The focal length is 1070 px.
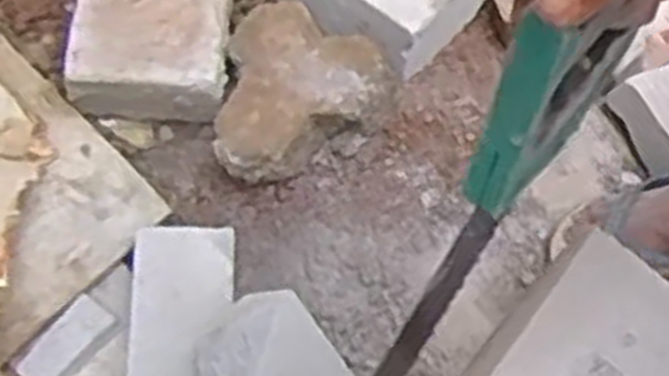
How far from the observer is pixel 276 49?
1.18m

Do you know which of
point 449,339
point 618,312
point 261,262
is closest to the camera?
point 618,312

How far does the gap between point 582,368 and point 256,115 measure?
30.15 inches

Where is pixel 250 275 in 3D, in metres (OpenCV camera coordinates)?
(-0.089, 0.093, 1.163)

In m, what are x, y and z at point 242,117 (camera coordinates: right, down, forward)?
(-0.100, -0.078, 1.171)

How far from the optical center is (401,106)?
1177 mm

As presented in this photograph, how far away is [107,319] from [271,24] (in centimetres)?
36.3

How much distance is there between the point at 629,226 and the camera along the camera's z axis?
107.4 centimetres

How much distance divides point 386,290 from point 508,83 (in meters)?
0.67

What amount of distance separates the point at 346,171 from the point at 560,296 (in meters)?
0.73

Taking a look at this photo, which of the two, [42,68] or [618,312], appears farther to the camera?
[42,68]

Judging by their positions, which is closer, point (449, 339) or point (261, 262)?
point (449, 339)

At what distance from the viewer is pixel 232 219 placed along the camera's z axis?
1186mm

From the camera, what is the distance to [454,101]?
3.905ft

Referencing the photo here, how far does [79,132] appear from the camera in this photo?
1.19 m

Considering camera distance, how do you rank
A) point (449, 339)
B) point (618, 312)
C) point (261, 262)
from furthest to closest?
point (261, 262) > point (449, 339) > point (618, 312)

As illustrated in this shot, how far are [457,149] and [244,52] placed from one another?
261 millimetres

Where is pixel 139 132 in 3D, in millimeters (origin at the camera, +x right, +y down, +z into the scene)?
(-221, -64, 1230)

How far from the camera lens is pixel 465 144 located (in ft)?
3.83

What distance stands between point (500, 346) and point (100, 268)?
1.367 ft

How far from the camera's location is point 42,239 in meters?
1.10

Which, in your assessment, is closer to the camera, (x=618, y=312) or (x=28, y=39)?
(x=618, y=312)

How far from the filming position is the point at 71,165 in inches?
45.42
